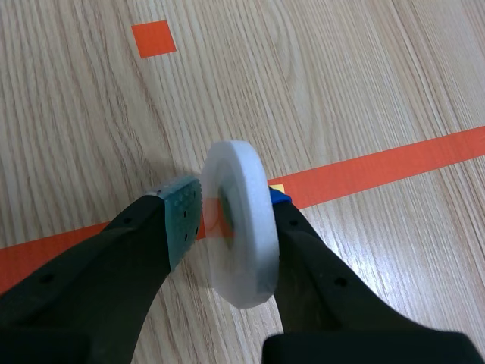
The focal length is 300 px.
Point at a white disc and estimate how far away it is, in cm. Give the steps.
Pixel: (241, 227)
Opposite edges: (229, 141), (250, 307)
Size in the image = √((250 − 229)² + (307 − 141)²) = 167 px
Actual size ≈ 4.9 cm
Depth = focal length × actual size / size in the image = 300 × 4.9 / 167 = 8.8 cm
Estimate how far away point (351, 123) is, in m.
0.18
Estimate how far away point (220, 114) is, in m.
0.17
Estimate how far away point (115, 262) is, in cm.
7.3
